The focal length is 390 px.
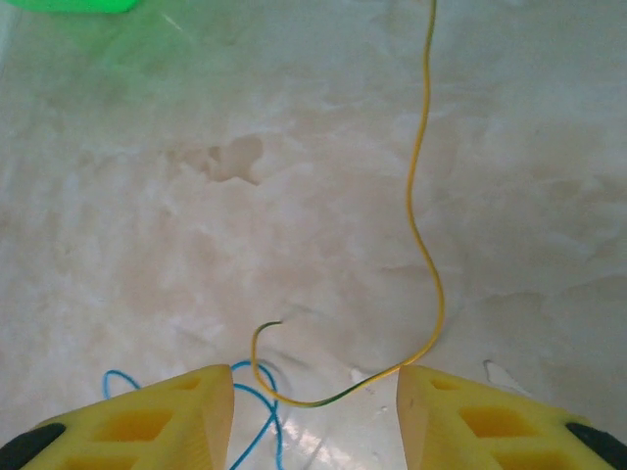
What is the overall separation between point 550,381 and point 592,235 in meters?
0.05

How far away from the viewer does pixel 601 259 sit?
122 millimetres

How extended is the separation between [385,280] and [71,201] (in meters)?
0.25

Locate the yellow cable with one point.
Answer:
[409,197]

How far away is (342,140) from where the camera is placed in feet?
0.58

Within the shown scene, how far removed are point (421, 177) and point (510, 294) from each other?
2.18 inches

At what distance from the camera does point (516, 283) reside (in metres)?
0.13

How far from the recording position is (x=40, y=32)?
0.36 m

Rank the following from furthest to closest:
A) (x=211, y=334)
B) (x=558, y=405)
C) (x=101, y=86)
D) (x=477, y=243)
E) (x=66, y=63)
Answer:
(x=66, y=63) > (x=101, y=86) > (x=211, y=334) > (x=477, y=243) > (x=558, y=405)

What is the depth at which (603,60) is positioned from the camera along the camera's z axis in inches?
5.18

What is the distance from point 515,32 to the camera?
0.485ft

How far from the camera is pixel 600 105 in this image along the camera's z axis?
0.13 metres

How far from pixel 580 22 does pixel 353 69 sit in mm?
89

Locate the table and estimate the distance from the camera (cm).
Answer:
(323, 235), 17.3 cm

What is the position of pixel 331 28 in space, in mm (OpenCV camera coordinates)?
(9, -106, 193)

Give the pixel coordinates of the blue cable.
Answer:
(273, 411)

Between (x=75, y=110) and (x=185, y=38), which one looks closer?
(x=185, y=38)

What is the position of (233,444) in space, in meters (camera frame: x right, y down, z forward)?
(-0.037, 0.094, 0.175)

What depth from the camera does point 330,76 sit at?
0.615 feet

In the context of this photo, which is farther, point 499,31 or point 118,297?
point 118,297
